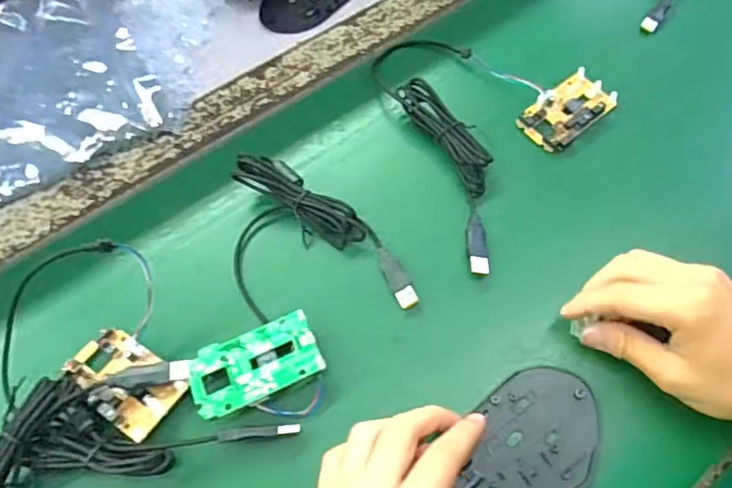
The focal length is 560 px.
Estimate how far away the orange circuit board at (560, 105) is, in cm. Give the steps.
Edge pixels: (529, 139), (601, 81)
True size: about 7.5 cm
Apparent size = sqrt((601 - 529)^2 + (139 - 81)^2) = 92 px
Distance from the camera = focal length * true size / apparent size = 560 * 7.5 / 92 = 45.7 cm
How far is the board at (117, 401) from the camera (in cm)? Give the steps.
Edge pixels: (86, 344), (166, 416)
True size: about 6.8 cm
Apparent size = sqrt((166 - 86)^2 + (416 - 344)^2) = 108 px
Distance from the camera = focal length * true size / apparent size = 560 * 6.8 / 108 = 35.3 cm
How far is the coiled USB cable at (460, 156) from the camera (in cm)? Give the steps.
Edge pixels: (378, 53), (490, 270)
True size: about 19.2 cm
Apparent size = sqrt((490 - 378)^2 + (270 - 53)^2) = 244 px
Distance from the camera = focal length * true size / apparent size = 560 * 19.2 / 244 = 44.1 cm
